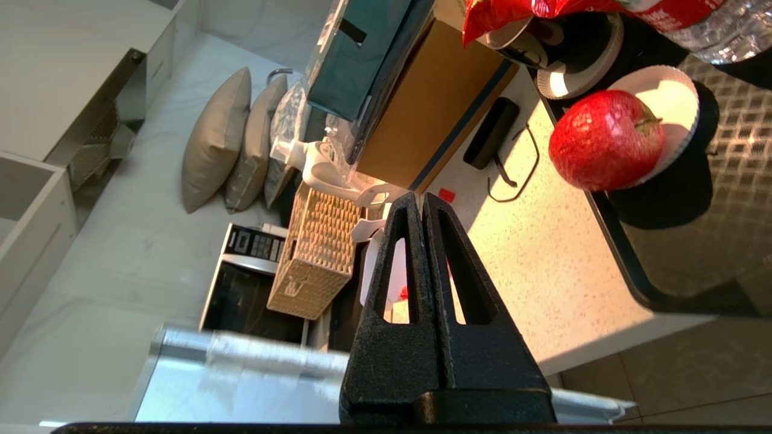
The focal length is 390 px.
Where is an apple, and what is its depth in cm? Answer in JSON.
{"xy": [607, 140], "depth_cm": 28.9}
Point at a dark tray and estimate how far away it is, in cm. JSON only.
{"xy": [687, 222], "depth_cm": 28.4}
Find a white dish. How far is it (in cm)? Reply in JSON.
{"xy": [660, 85], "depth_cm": 32.7}
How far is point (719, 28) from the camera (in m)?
0.251
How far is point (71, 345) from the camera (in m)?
1.121
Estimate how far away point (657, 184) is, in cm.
31.3
